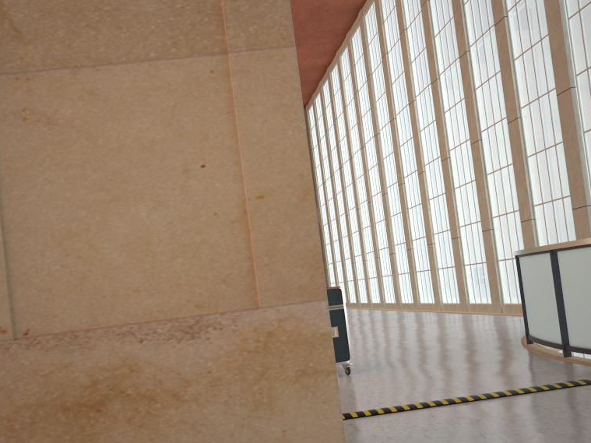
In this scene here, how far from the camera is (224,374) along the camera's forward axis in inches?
210

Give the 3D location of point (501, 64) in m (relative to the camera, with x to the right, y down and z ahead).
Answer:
(7.19, -5.48, 25.17)

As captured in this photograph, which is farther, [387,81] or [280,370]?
[387,81]

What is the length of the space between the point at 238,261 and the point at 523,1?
831 inches

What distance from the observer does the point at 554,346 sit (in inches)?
436

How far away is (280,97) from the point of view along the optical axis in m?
5.65

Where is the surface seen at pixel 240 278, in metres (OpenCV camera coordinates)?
(-0.44, 0.45, 5.47)

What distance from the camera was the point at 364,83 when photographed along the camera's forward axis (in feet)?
141

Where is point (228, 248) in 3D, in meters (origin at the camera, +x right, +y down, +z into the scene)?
(-0.54, 0.22, 5.48)

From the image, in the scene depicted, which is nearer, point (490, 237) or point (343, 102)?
point (490, 237)

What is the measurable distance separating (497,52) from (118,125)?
22.2 m

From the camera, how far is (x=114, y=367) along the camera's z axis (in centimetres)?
522

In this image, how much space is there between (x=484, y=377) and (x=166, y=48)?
6610 mm

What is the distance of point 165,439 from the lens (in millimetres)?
5205

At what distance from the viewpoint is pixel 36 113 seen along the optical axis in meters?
5.39

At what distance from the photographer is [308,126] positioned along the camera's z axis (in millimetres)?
61063

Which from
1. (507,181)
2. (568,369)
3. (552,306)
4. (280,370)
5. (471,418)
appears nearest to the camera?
(280,370)

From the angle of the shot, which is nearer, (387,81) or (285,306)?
(285,306)

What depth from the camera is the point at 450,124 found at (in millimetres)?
30495

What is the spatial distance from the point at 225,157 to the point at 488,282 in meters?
24.2

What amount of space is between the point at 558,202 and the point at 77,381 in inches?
790

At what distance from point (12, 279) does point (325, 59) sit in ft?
151

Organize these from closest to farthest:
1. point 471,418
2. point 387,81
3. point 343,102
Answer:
point 471,418, point 387,81, point 343,102
